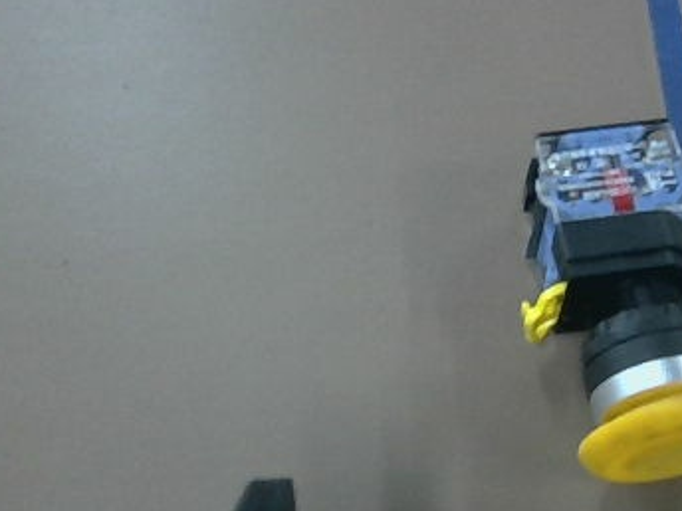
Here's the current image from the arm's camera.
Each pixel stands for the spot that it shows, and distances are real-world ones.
Could you work out the distance between point (379, 454) and point (340, 187)? Round it. roughly 3 inches
Could you work out the distance between point (510, 143) and point (445, 2)? Round it. roughly 2 inches
Could you work out the distance between point (508, 383) and point (72, 341)? Round it. roughly 4 inches
Is point (379, 454) more remote from the camera than point (510, 143)? no
what depth is point (340, 187) at
Round it. roughly 9 inches
Along the viewing direction, how far away is point (508, 383)? Round it. roughly 8 inches
Work out how far point (72, 341) is from the camera's viewpoint. Round it. roughly 9 inches
Depth estimate for point (445, 2), please. Round it. roughly 11 inches
